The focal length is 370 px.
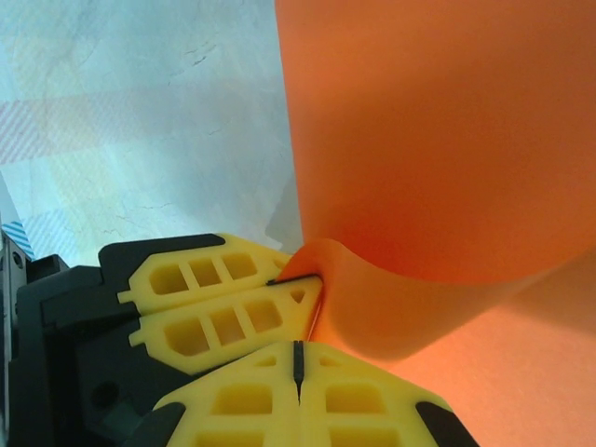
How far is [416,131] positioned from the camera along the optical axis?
0.308 ft

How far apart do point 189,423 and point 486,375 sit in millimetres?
86

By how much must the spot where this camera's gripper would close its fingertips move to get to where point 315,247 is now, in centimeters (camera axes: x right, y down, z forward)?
(0.6, -2.7, 3.2)

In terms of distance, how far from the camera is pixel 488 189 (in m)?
0.087

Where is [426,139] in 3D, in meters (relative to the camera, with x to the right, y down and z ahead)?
(0.034, -0.022, 0.093)

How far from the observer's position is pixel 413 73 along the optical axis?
8.9 centimetres

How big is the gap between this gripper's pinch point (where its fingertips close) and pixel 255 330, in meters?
0.020

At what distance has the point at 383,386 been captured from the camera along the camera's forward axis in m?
0.068

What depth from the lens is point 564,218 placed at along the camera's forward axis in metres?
0.078

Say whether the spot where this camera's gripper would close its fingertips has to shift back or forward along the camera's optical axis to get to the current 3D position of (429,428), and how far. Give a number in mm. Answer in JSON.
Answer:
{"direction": "back", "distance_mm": 37}

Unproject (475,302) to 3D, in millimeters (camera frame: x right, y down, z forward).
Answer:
(49, 21, 99)

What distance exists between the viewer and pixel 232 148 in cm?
14.6

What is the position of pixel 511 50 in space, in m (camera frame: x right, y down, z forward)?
(0.045, -0.036, 0.075)

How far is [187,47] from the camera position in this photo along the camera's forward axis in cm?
14.3

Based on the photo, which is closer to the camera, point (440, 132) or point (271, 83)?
point (440, 132)

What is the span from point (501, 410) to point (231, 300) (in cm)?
8.4

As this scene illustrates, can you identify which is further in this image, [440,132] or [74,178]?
[74,178]

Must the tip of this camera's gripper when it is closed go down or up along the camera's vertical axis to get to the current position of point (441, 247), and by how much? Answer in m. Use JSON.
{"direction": "up", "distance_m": 0.029}

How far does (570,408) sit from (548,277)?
0.117 ft

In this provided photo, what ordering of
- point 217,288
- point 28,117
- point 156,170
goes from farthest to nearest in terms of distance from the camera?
1. point 28,117
2. point 156,170
3. point 217,288

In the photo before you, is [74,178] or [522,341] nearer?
[522,341]

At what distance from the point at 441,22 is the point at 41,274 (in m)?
0.147

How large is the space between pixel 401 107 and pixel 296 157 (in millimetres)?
41

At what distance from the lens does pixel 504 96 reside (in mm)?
78

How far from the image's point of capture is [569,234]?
0.079 m

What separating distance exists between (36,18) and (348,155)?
24.8cm

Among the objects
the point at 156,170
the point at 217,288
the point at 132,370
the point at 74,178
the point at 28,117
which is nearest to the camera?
the point at 132,370
